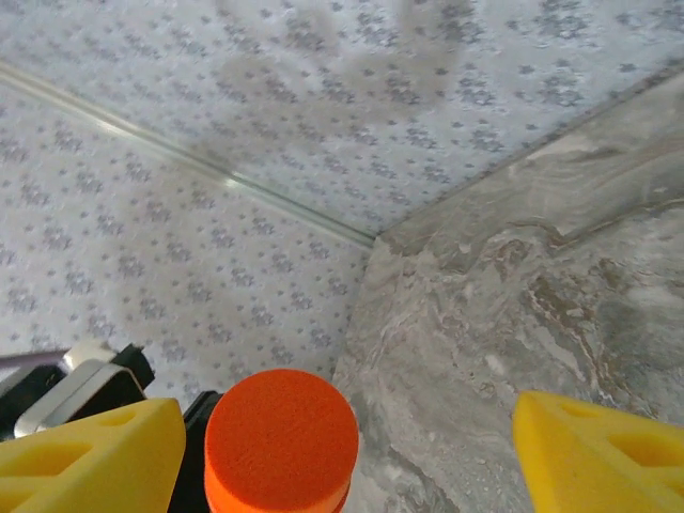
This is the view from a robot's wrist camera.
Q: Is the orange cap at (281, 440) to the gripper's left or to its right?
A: Left.
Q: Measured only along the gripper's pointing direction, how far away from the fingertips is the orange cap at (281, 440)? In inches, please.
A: ~1.0 in.
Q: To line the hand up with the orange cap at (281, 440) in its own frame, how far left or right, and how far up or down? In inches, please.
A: 0.8 in left and 1.5 in down.
